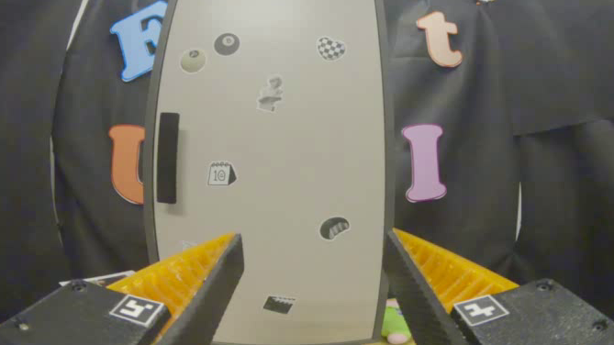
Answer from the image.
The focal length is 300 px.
Does the cabinet near (x=272, y=152) sit beyond the 100cm mark from the camera?
no
Along the optical axis, what's the offset from the handle near (x=167, y=157) to pixel (x=436, y=75)?
69.7cm
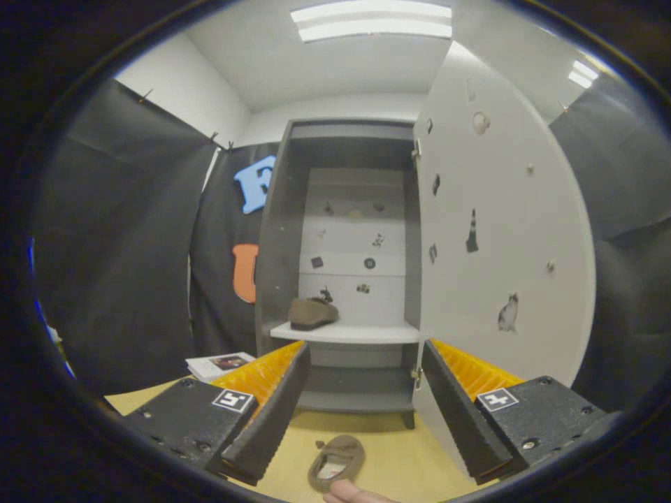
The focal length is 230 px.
Does the white shelf near (x=356, y=333) sit beyond the 30cm mark from the camera?
yes
Along the optical axis, what's the offset from pixel (x=301, y=193) to pixel (x=244, y=184)?
40.0cm
